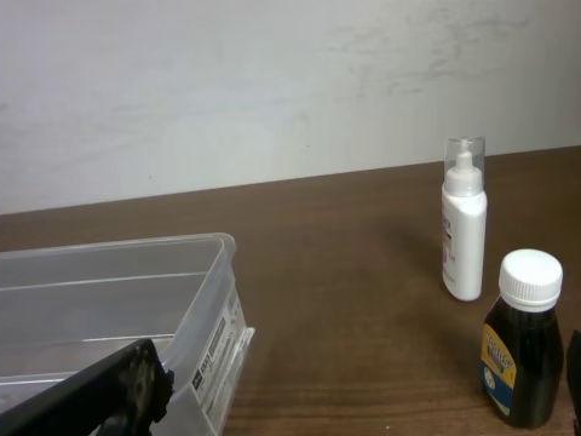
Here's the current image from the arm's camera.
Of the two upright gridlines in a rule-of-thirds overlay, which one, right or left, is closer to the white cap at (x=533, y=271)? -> right
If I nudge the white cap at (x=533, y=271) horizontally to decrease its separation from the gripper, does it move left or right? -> left
